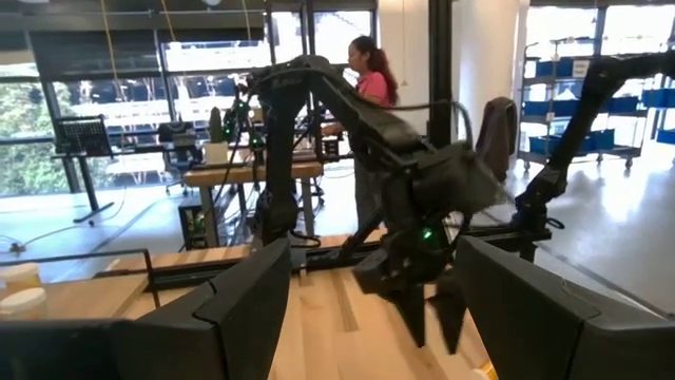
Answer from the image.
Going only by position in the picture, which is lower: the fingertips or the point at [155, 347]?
The point at [155, 347] is lower in the picture.
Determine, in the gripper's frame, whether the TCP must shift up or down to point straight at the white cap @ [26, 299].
Move down.
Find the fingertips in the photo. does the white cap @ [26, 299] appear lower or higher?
The white cap @ [26, 299] is lower in the photo.
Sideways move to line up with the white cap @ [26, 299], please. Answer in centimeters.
About 26.8 cm left, I think.
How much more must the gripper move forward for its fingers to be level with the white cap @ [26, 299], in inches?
Still 5.3 in.
